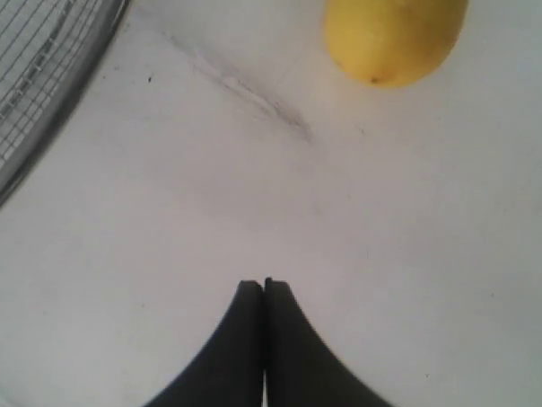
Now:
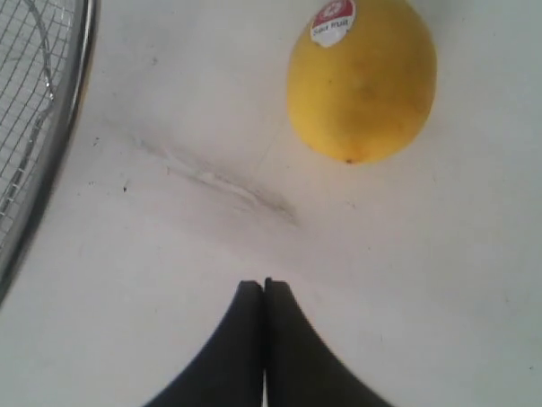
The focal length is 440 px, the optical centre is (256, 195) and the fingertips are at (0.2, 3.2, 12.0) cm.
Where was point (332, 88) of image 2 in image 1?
[376, 3]
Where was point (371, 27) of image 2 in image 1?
out of view
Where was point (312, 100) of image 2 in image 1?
[354, 14]
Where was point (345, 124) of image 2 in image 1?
[382, 41]
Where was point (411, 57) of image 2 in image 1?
out of view
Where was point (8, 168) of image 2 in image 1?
[38, 37]
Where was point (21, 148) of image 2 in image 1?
[54, 19]
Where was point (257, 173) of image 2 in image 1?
[279, 86]
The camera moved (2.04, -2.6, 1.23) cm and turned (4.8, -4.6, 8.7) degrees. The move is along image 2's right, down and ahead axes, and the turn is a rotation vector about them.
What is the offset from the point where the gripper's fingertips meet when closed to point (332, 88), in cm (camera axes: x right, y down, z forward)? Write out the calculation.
Match in image 1: (376, 3)
Lens distortion: small
With the camera's turn undone = (376, 3) rotated by (-4.8, 4.6, -8.7) degrees = (382, 23)
Disparity in y = 23 - 88 = -65 px
Pixels from centre = 23 - 195 = -172 px
Depth = (focal length * move down - pixels from centre * move ahead) / disparity = (440 * (-2.6) - (-172) * 1.23) / (-65) = (-1144 - (-211.56)) / (-65) = -932.44 / (-65) = 14.3 cm
Right of the camera = (x - centre x) * depth / focal length = (332 - 256) * 14.3 / 440 = 2.5 cm
Down from the camera = (y - centre y) * depth / focal length = (88 - 195) * 14.3 / 440 = -3.5 cm
From the fingertips = (right, down, depth) - fingertips = (2.5, -3.5, 14.3) - (0.2, 3.2, 12.0) = (2.3, -6.7, 2.3) cm
Between the fingers? no
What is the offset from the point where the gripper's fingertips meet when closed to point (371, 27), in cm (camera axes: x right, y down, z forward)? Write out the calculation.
Match in image 1: out of view, so can't triangulate
Depth by eye ≈ 14.6 cm
Right of the camera = (x - centre x) * depth / focal length = (371 - 256) * 14.6 / 440 = 3.8 cm
Down from the camera = (y - centre y) * depth / focal length = (27 - 195) * 14.6 / 440 = -5.6 cm
From the fingertips = (right, down, depth) - fingertips = (3.8, -5.6, 14.6) - (0.2, 3.2, 12.0) = (3.6, -8.8, 2.6) cm
Between the fingers? no
